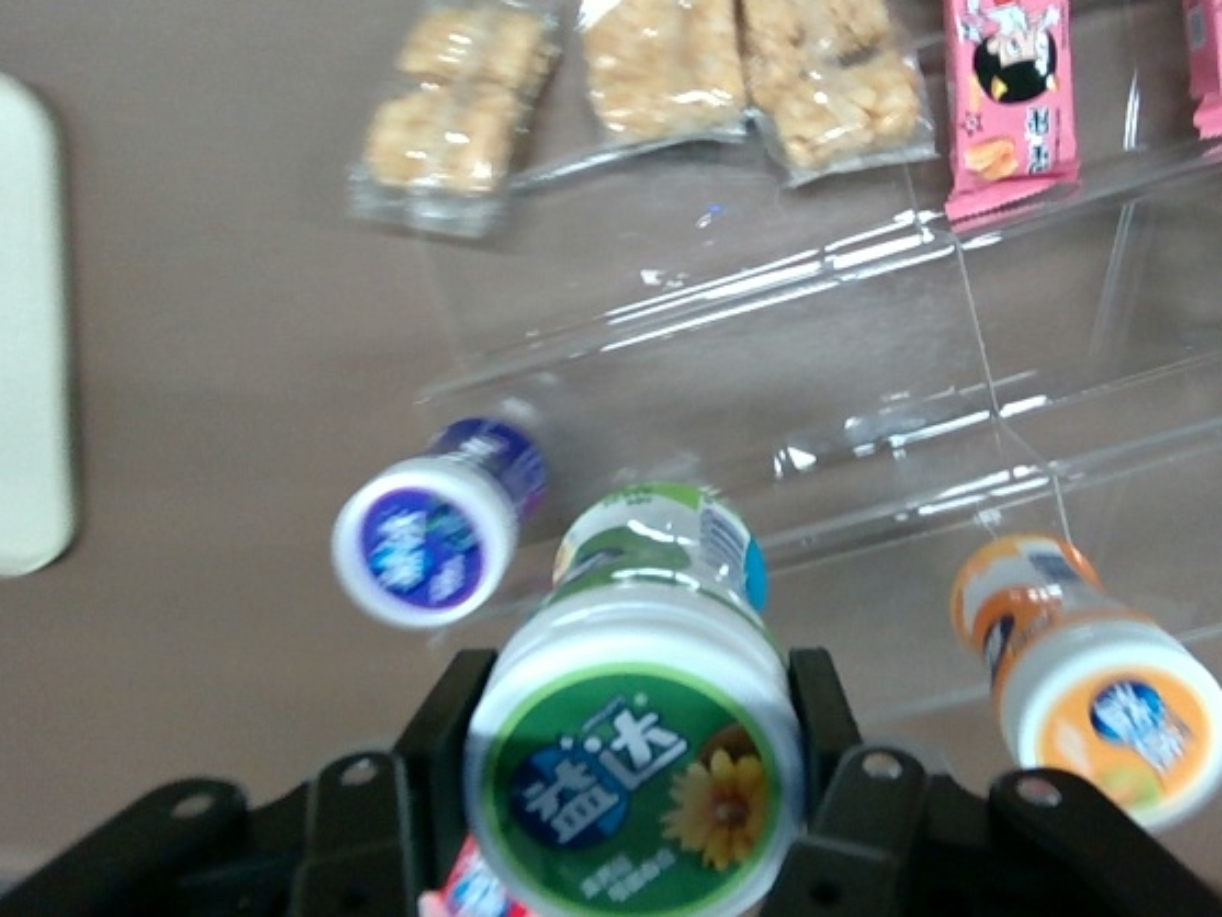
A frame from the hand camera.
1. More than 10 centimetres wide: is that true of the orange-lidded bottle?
No.
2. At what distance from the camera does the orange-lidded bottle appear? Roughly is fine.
Roughly 22 centimetres.
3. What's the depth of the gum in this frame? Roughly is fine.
Roughly 13 centimetres.
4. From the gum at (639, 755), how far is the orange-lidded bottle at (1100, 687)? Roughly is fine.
Roughly 14 centimetres.
